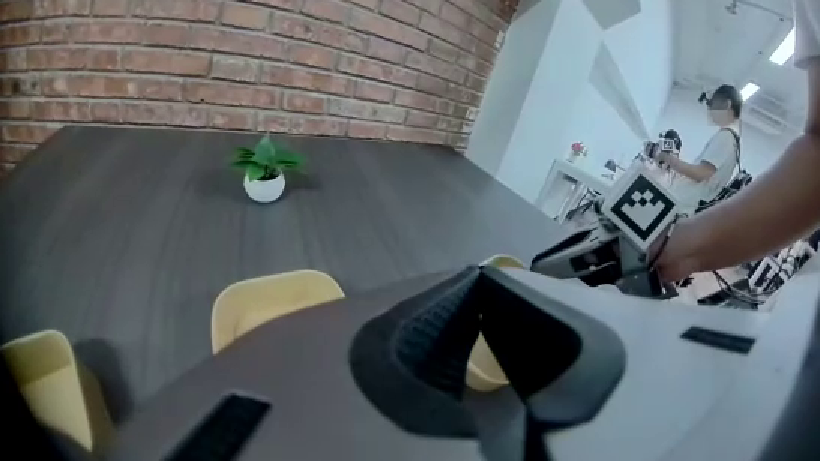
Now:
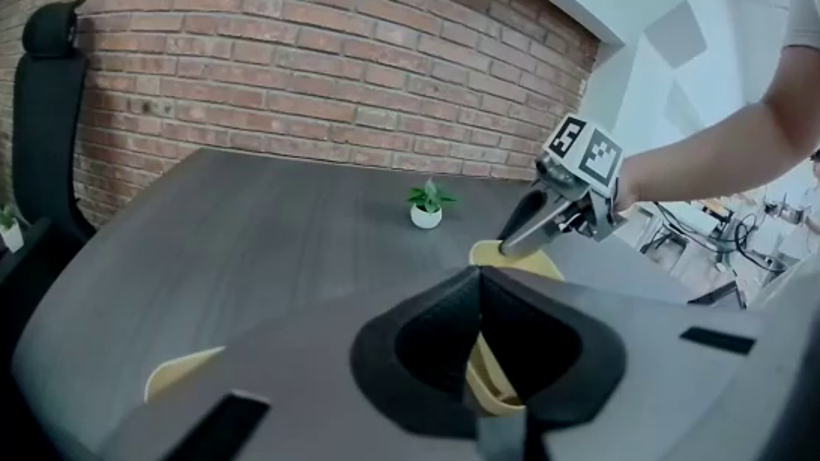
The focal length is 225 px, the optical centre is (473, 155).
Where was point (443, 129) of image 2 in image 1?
[319, 80]
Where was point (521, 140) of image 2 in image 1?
[424, 95]
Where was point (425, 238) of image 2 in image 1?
[260, 214]
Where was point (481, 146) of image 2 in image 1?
[370, 101]
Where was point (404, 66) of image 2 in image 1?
[268, 2]
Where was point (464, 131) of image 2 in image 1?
[347, 82]
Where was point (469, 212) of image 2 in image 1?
[334, 181]
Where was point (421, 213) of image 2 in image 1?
[256, 183]
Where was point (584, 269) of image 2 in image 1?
[481, 248]
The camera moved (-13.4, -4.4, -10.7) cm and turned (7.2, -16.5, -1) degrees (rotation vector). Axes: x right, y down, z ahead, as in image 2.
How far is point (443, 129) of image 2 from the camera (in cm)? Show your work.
Same point in image 1: (319, 80)
Lens distortion: too large to triangulate
Estimated depth ~ 71.2 cm
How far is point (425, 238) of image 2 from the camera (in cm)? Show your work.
Same point in image 1: (260, 214)
Lens distortion: too large to triangulate
Estimated depth ~ 42.0 cm
